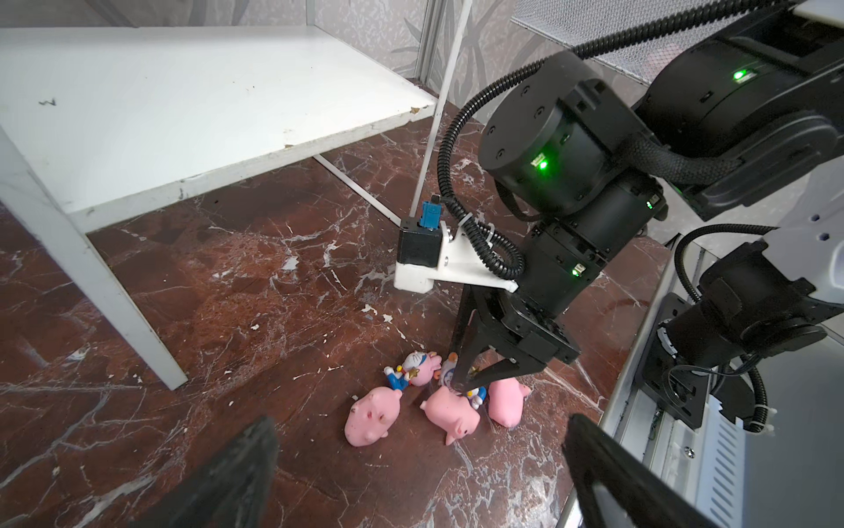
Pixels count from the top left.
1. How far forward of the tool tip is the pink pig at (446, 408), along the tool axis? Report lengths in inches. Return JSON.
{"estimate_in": 4.4}
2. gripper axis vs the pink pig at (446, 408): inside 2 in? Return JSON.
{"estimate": false}
